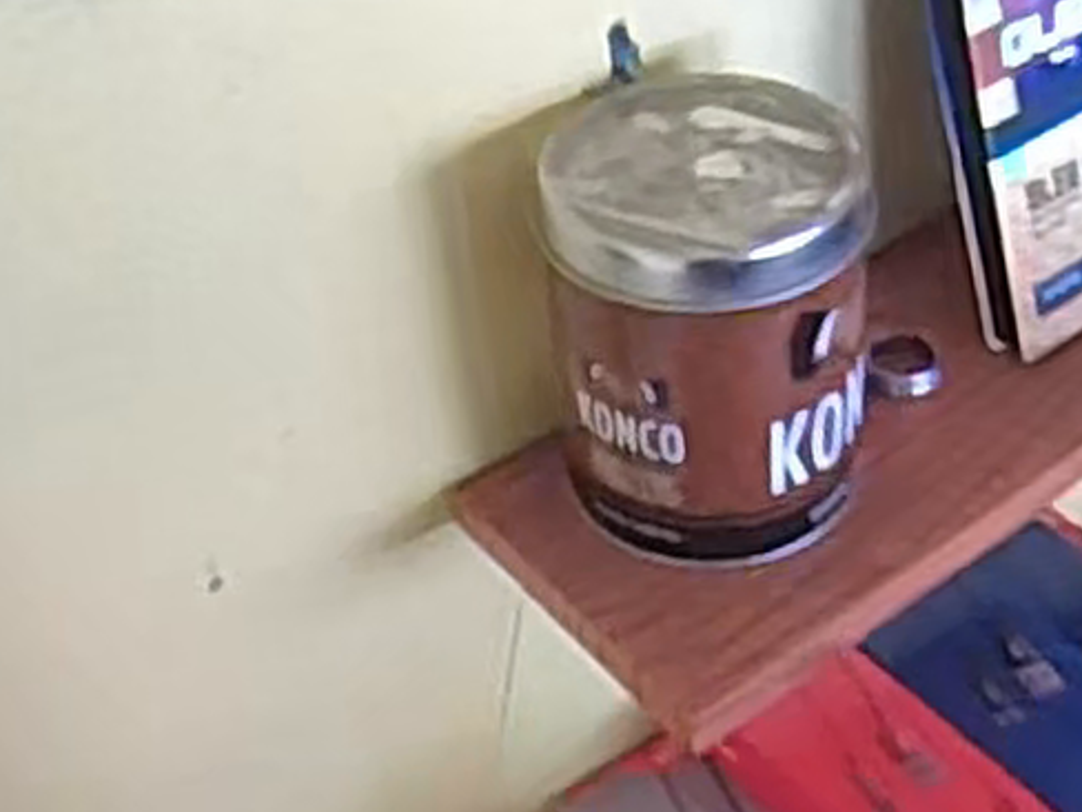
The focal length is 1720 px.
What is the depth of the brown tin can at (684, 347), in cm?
41.5
